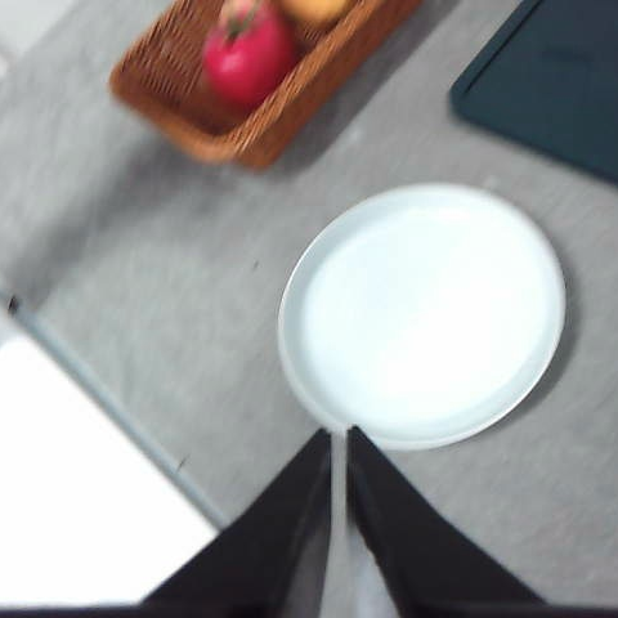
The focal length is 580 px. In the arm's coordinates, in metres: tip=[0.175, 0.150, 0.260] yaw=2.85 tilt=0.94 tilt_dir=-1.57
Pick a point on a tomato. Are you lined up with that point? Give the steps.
Tomato: pixel (250, 52)
Going straight down, the gripper lands at: (495, 562)
Offset right in the picture ~ -0.128 m
Offset up in the picture ~ 0.361 m
Picture right, in the arm's axes = (cos(yaw), sin(yaw)) = (cos(2.85), sin(2.85)) = (-0.958, 0.287)
Picture up, in the arm's axes = (-sin(yaw), cos(yaw)) = (-0.287, -0.958)
Move = offset right * picture right + offset up * picture up = -0.128 * (-0.958, 0.287) + 0.361 * (-0.287, -0.958) = (0.019, -0.383) m
Target = tip + move = (0.175, 0.150) + (0.019, -0.383) = (0.194, -0.233) m
Length of the move = sqrt(0.019**2 + (-0.383)**2) = 0.383 m
Lined up (within 0.02 m)? 0.383 >= 0.02, so no
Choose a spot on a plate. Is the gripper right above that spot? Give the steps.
Plate: pixel (424, 303)
Going straight down, the gripper lands at: (495, 562)
Offset right in the picture ~ -0.024 m
Offset up in the picture ~ 0.159 m
Picture right, in the arm's axes = (cos(yaw), sin(yaw)) = (cos(2.85), sin(2.85)) = (-0.958, 0.287)
Picture up, in the arm's axes = (-sin(yaw), cos(yaw)) = (-0.287, -0.958)
Move = offset right * picture right + offset up * picture up = -0.024 * (-0.958, 0.287) + 0.159 * (-0.287, -0.958) = (-0.023, -0.159) m
Target = tip + move = (0.175, 0.150) + (-0.023, -0.159) = (0.152, -0.009) m
Length of the move = sqrt((-0.023)**2 + (-0.159)**2) = 0.161 m
Lined up (within 0.02 m)? 0.161 >= 0.02, so no
